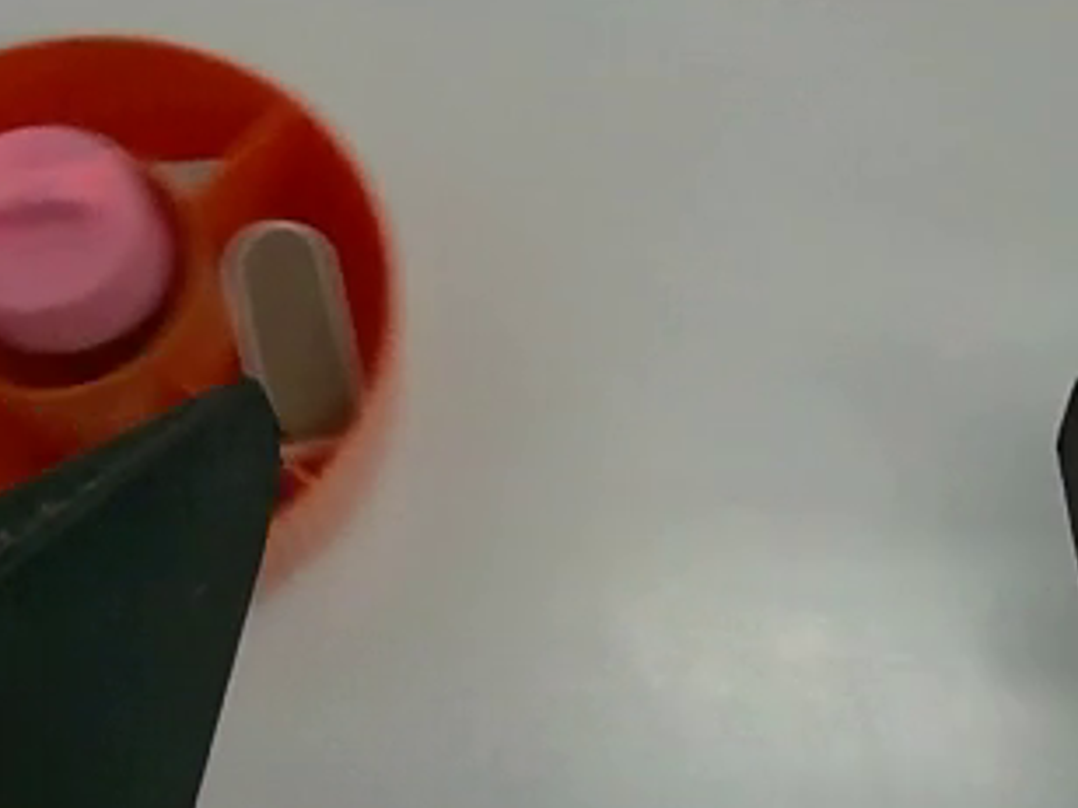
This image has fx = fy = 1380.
In the frame, the pink-capped tube relative to the beige block at [299, 323] is on the left.
In the frame, the pink-capped tube relative to the round orange tub at [337, 222] is on the left.
